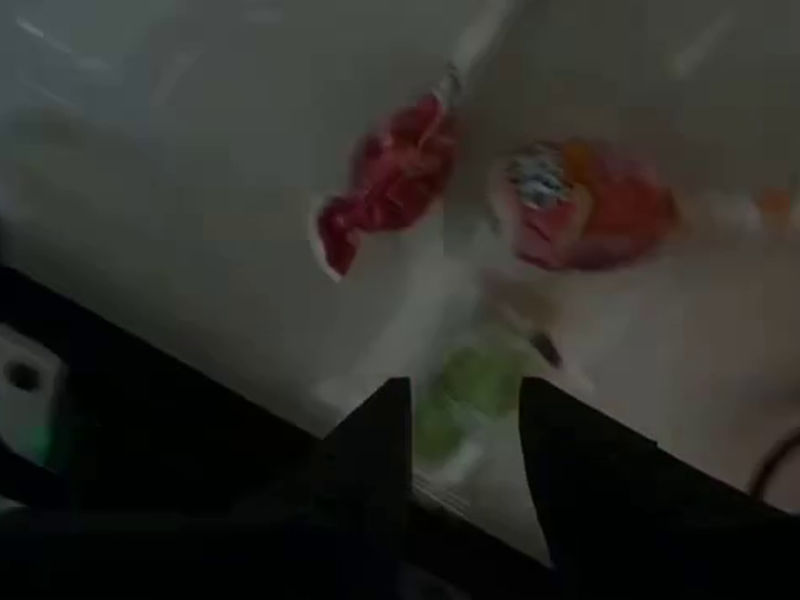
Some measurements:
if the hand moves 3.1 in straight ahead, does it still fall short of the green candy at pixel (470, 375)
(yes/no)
no
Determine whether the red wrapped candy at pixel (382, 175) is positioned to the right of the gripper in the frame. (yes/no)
no
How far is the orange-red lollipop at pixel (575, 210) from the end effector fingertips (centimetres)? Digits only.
5.1
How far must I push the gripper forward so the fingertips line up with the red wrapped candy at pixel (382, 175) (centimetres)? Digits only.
3.3
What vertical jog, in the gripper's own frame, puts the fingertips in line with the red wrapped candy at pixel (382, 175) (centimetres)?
up by 4.1
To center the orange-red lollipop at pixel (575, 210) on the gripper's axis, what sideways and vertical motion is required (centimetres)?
right by 2.6 and up by 3.3
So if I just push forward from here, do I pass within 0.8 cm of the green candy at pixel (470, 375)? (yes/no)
no
